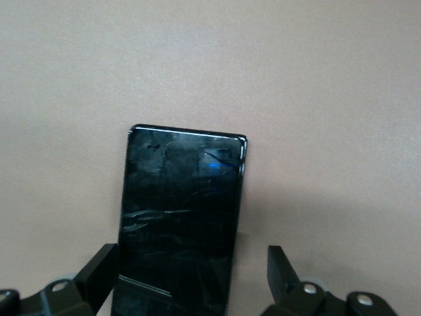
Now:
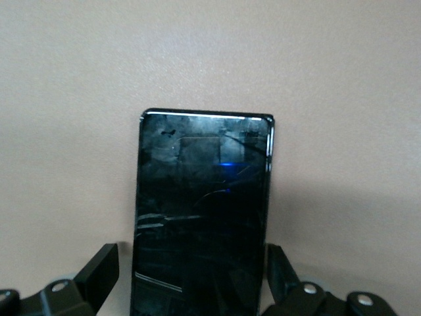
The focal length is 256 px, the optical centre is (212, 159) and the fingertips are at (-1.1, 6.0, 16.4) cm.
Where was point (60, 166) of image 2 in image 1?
[52, 172]
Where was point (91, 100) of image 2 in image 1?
[83, 112]
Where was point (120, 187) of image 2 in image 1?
[107, 193]
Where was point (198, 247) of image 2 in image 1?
[176, 249]
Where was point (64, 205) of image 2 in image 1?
[53, 208]
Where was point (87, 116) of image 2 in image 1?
[79, 126]
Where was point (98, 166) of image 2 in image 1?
[87, 173]
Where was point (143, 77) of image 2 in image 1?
[133, 94]
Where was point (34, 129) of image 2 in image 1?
[28, 136]
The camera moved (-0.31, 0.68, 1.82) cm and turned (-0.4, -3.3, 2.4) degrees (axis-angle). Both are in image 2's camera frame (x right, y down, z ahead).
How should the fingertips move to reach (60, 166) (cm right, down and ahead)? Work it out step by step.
Same point in image 1: (52, 172)
Lens distortion: small
With the camera's turn undone = (52, 172) rotated by (0.4, 3.3, -2.4) degrees = (72, 176)
Parallax in x = 72 - 60 = 12 px
Pixels from centre = 72 - 212 = -140 px
Depth = (focal length * move right - pixels from centre * move ahead) / parallax = (256 * (-0.31) - (-140) * 1.82) / 12 = (-79.36 - (-254.8)) / 12 = 175.44 / 12 = 14.6 cm
Right of the camera = (x - centre x) * depth / focal length = (60 - 212) * 14.6 / 256 = -8.7 cm
Down from the camera = (y - centre y) * depth / focal length = (166 - 159) * 14.6 / 256 = 0.4 cm
From the fingertips = (right, down, depth) - fingertips = (-8.7, 0.4, 14.6) - (-1.1, 6.0, 16.4) = (-7.6, -5.6, -1.8) cm
Would closing now pinch that exact spot? no
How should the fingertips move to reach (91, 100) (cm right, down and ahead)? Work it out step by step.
Same point in image 1: (83, 112)
Lens distortion: small
With the camera's turn undone = (83, 112) rotated by (0.4, 3.3, -2.4) degrees = (99, 116)
Parallax in y = 116 - 100 = 16 px
Pixels from centre = 116 - 159 = -43 px
Depth = (focal length * move down - pixels from centre * move ahead) / parallax = (256 * 0.68 - (-43) * 1.82) / 16 = (174.08 - (-78.26)) / 16 = 252.34 / 16 = 15.8 cm
Right of the camera = (x - centre x) * depth / focal length = (91 - 212) * 15.8 / 256 = -7.5 cm
Down from the camera = (y - centre y) * depth / focal length = (100 - 159) * 15.8 / 256 = -3.6 cm
From the fingertips = (right, down, depth) - fingertips = (-7.5, -3.6, 15.8) - (-1.1, 6.0, 16.4) = (-6.4, -9.6, -0.6) cm
Would closing now pinch that exact spot? no
